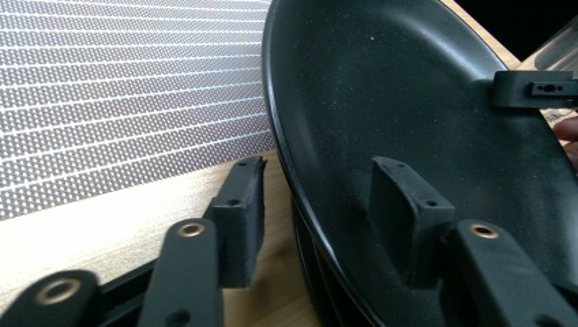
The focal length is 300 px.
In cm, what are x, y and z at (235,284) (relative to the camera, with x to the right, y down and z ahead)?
(-1.5, 3.2, 7.8)

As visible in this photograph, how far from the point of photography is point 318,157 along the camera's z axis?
0.108m

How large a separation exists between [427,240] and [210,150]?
11.1cm

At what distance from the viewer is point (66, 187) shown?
4.58 inches

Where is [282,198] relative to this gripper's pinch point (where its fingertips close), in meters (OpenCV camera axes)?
(-0.013, 0.010, 0.039)

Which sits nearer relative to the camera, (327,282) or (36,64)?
(327,282)

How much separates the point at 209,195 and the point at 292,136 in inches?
2.45

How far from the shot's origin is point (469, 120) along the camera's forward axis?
0.663ft

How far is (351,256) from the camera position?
0.089 meters

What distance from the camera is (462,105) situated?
0.204m

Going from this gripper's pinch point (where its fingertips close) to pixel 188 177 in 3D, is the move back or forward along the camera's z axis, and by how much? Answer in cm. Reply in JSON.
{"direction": "forward", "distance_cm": 2.5}

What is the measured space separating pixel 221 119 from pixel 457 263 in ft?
0.436

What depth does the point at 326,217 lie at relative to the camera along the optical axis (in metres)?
0.090

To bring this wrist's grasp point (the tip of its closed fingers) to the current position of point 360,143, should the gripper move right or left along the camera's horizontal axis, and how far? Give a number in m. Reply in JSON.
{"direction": "right", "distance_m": 0.026}

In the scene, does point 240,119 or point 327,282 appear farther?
point 240,119

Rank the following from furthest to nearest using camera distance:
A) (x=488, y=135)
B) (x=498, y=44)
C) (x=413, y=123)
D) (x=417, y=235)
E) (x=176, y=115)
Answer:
(x=498, y=44) → (x=488, y=135) → (x=413, y=123) → (x=176, y=115) → (x=417, y=235)

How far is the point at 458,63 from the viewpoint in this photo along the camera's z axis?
0.693 ft

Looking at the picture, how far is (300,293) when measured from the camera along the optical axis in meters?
0.129

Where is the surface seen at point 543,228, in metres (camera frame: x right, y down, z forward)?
(0.154, 0.039, 0.178)

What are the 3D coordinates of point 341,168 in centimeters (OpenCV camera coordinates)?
(2.1, 0.2, 12.2)

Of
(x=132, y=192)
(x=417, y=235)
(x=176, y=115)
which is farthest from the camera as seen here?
(x=176, y=115)

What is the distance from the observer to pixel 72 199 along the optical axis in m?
0.115

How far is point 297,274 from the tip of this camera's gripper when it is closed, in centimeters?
4.7

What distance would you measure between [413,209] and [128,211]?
0.108 m

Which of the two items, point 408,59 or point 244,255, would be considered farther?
point 408,59

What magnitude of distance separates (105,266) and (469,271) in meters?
0.115

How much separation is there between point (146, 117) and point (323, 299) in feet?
0.387
